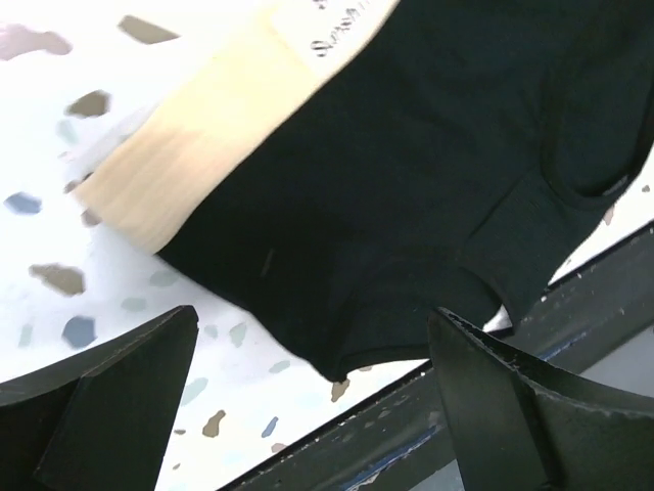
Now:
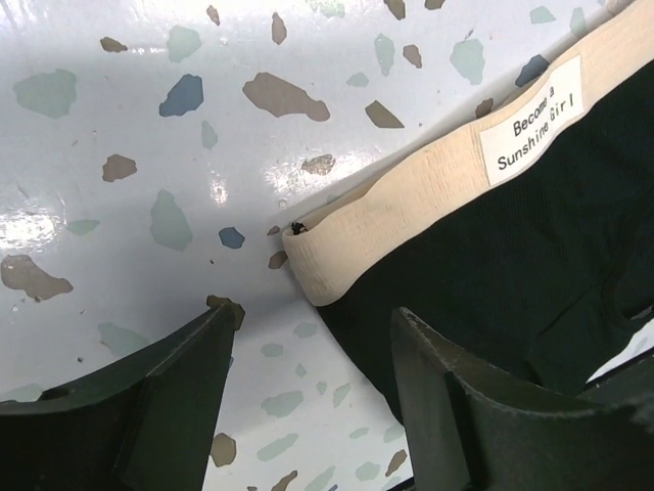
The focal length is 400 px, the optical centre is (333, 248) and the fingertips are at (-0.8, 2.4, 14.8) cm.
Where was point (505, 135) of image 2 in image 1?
[306, 13]
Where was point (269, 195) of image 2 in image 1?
[44, 152]
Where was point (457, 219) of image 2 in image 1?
[295, 127]
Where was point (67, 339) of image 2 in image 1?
out of view
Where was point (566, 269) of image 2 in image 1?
[479, 155]
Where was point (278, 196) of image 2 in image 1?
[57, 150]
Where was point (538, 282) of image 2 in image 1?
[443, 178]
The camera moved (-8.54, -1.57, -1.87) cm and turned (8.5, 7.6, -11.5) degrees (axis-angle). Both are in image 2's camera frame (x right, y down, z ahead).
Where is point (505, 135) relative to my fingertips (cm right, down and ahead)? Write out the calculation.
Same point in image 1: (306, 13)
Lens distortion: small
Corrected for the turn = (306, 13) rotated by (-8.5, -7.6, 11.5) degrees = (295, 79)
Shift in x = 295 - 505 = -210 px
Pixels from centre = 295 - 333 = -38 px
Depth = (focal length × move right - pixels from centre × move ahead) / shift = (400 × (-8.54) - (-38) × (-1.87)) / (-210) = (-3416 - 71.06) / (-210) = -3487.06 / (-210) = 16.6 cm
Right of the camera = (x - centre x) × depth / focal length = (505 - 333) × 16.6 / 400 = 7.1 cm
Down from the camera = (y - centre y) × depth / focal length = (135 - 248) × 16.6 / 400 = -4.7 cm
Offset = (right, down, depth) - fingertips = (7.1, -4.7, 16.6) - (-0.8, 2.4, 14.8) = (7.9, -7.1, 1.8) cm
Between the fingers? no
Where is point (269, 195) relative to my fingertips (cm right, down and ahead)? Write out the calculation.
Same point in image 1: (44, 152)
Lens distortion: small
Corrected for the turn = (44, 152) rotated by (-8.5, -7.6, 11.5) degrees = (-10, 141)
Shift in x = -10 - 269 = -279 px
Pixels from centre = -10 - 333 = -343 px
Depth = (focal length × move right - pixels from centre × move ahead) / shift = (400 × (-8.54) - (-343) × (-1.87)) / (-279) = (-3416 - 641.41) / (-279) = -4057.41 / (-279) = 14.5 cm
Right of the camera = (x - centre x) × depth / focal length = (269 - 333) × 14.5 / 400 = -2.3 cm
Down from the camera = (y - centre y) × depth / focal length = (195 - 248) × 14.5 / 400 = -1.9 cm
Offset = (right, down, depth) - fingertips = (-2.3, -1.9, 14.5) - (-0.8, 2.4, 14.8) = (-1.5, -4.3, -0.3) cm
Between the fingers? no
